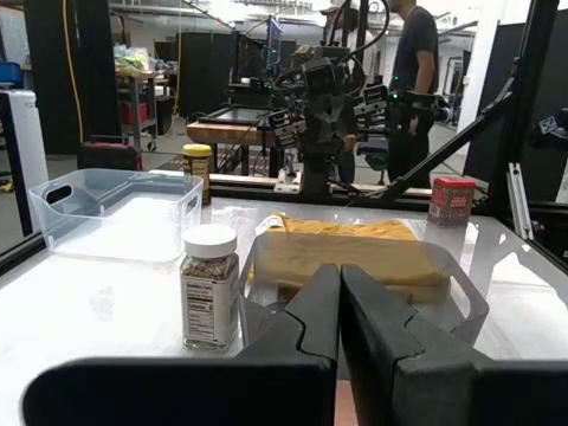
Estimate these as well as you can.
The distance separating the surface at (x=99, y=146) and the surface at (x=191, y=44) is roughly 1247 mm.
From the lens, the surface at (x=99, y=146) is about 3565 mm away.
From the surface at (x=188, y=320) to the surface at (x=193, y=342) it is 24 mm.
